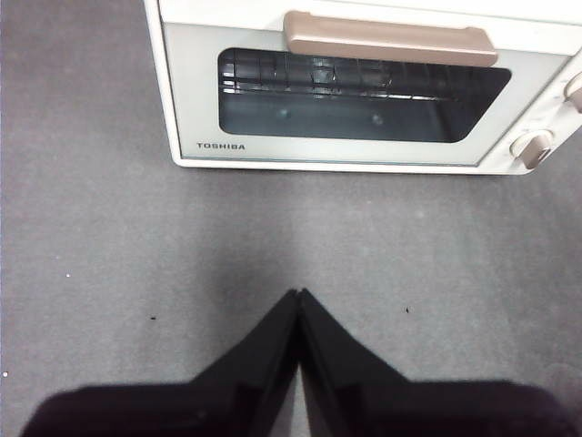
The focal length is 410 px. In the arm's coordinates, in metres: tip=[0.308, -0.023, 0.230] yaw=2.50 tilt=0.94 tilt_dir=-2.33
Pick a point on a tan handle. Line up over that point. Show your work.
Tan handle: at (312, 35)
Spot straight below the gripper: (255, 409)
Error right in the picture ≈ 0.012 m
Error up in the picture ≈ 0.169 m
Picture right, in the arm's axes = (cos(yaw), sin(yaw)) = (cos(2.50), sin(2.50)) = (-0.801, 0.598)
Picture up, in the arm's axes = (-sin(yaw), cos(yaw)) = (-0.598, -0.801)
Move = error right * picture right + error up * picture up = 0.012 * (-0.801, 0.598) + 0.169 * (-0.598, -0.801) = (-0.111, -0.128) m
Target = tip + move = (0.308, -0.023) + (-0.111, -0.128) = (0.197, -0.151) m
Distance to move = sqrt((-0.111)^2 + (-0.128)^2) = 0.169 m
Lined up before moving (within 0.02 m)? 0.169 >= 0.02, so no
